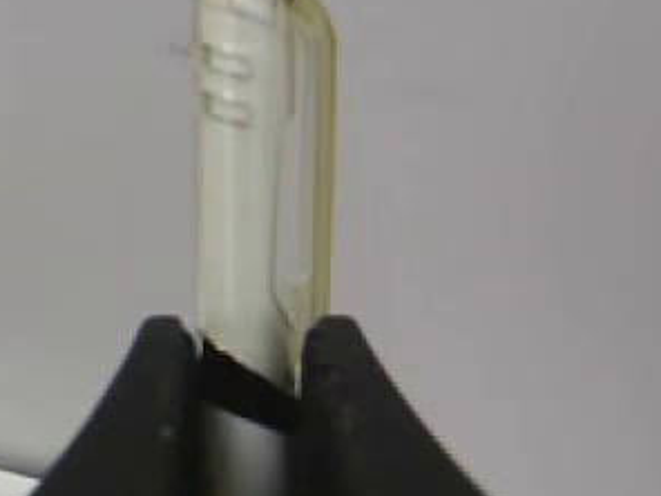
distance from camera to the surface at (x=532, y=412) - 0.307 meters.
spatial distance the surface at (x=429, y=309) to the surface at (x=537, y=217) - 0.043 meters.
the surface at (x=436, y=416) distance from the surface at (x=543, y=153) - 0.093 meters.
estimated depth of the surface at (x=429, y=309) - 0.299 meters.
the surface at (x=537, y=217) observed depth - 0.273 meters.
